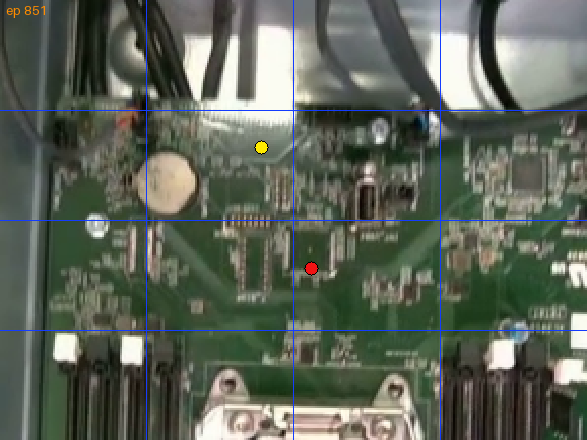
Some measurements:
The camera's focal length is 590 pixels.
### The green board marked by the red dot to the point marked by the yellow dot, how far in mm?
They're about 45 millimetres apart.

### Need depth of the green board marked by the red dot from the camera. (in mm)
Looks like 197 millimetres.

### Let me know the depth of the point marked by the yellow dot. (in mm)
It's about 201 millimetres away.

